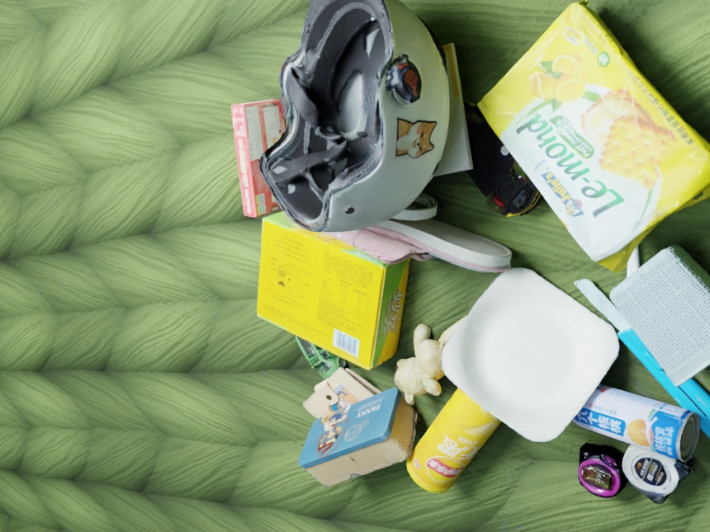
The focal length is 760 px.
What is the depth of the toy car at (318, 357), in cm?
110.2
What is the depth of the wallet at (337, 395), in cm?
109.4
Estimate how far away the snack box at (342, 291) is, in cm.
103.3
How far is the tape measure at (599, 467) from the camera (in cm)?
88.4
